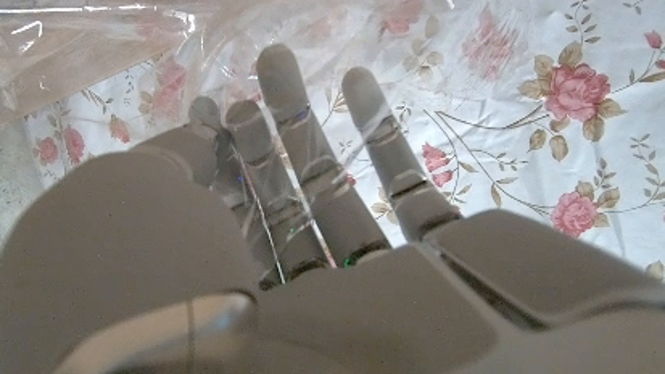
Input: Range to the spot at [646, 20]? Report lengths in cm. Roughly is fine. Answer in a sentence.
Output: Looking through the camera, the spot at [646, 20] is about 44 cm away.
Input: what is distance of the spot at [517, 132] to the camera
Report lengths in cm. Roughly is fine. Answer in a sentence.
Output: Seen from the camera, the spot at [517, 132] lies at a depth of 48 cm.
Input: Looking at this photo, what's the depth of the spot at [498, 203]? Report lengths in cm. Roughly is fine. Answer in a sentence.
Output: Seen from the camera, the spot at [498, 203] lies at a depth of 51 cm.
Input: The spot at [422, 134] — depth? Report lengths in cm. Roughly is fine. Answer in a sentence.
Output: Relative to the camera, the spot at [422, 134] sits at a depth of 51 cm.
Input: What distance separates the spot at [644, 182] from the camera? Report lengths in cm. Roughly is fine. Answer in a sentence.
Output: The distance from the camera to the spot at [644, 182] is 47 cm.
Input: Estimate the camera's range to the spot at [520, 160]. Report lengths in cm. Roughly is fine. Answer in a sentence.
Output: From where the picture was taken, the spot at [520, 160] is about 49 cm away.
Input: Compute the norm of the vector from the spot at [646, 20] to the spot at [422, 134]. Report lengths in cm. Roughly is fine. Answer in a sentence.
Output: The spot at [646, 20] and the spot at [422, 134] sit about 23 cm from each other.
Input: Between the spot at [467, 168] and the spot at [520, 160], how far is it? Report lengths in cm. Roughly is fine. Answer in a sentence.
Output: Going straight from the spot at [520, 160] to the spot at [467, 168] covers 6 cm.
